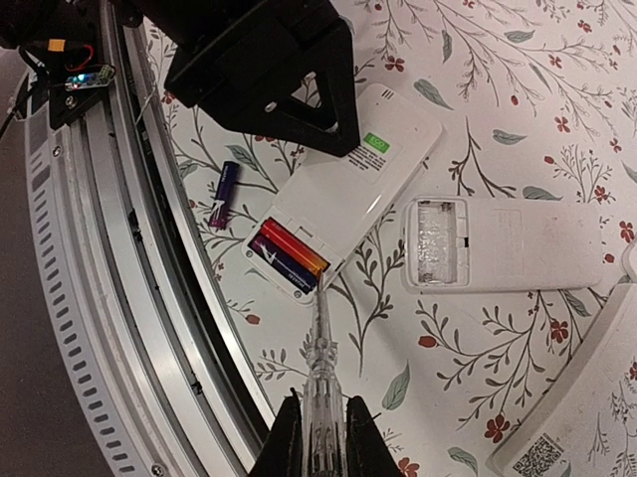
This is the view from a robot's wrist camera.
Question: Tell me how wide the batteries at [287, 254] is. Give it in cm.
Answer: approximately 2.2 cm

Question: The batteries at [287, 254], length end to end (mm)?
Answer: approximately 43 mm

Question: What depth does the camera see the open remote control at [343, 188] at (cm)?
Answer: approximately 18.8 cm

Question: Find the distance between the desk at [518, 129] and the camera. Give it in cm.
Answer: approximately 19.9 cm

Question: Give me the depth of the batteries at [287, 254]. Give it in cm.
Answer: approximately 18.8 cm

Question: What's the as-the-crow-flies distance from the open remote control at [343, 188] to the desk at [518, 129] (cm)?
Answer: approximately 13.2 cm

